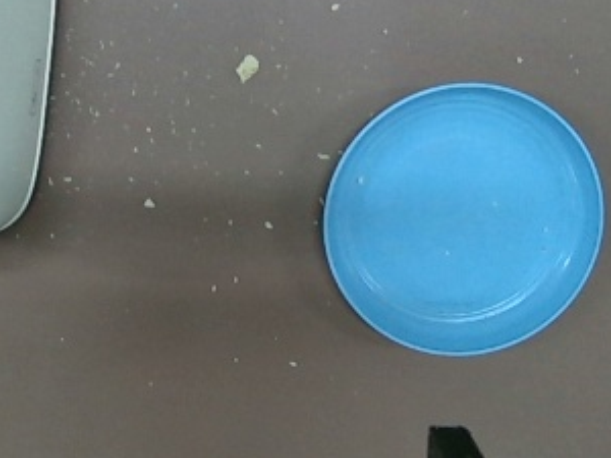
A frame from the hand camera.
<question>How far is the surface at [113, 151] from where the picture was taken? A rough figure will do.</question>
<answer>560 millimeters</answer>
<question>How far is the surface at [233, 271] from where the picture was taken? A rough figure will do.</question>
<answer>590 millimeters</answer>
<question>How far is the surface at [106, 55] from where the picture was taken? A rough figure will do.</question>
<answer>542 millimeters</answer>
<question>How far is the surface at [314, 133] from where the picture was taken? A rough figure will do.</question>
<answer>567 millimeters</answer>
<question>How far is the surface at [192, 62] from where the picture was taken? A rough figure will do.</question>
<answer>547 millimeters</answer>
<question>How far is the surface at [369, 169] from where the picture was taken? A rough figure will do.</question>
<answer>570 millimeters</answer>
